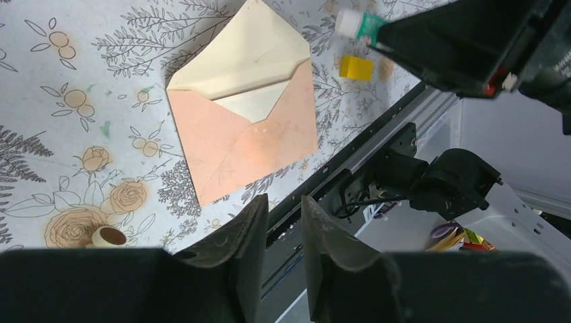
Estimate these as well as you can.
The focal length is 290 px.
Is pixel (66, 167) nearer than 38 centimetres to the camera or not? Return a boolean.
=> True
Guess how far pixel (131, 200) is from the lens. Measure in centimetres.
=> Approximately 23.6 centimetres.
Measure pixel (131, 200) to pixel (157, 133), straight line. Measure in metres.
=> Approximately 0.059 metres.
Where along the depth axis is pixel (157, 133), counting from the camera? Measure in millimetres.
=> Approximately 235 millimetres.
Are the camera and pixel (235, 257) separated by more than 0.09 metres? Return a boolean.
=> False
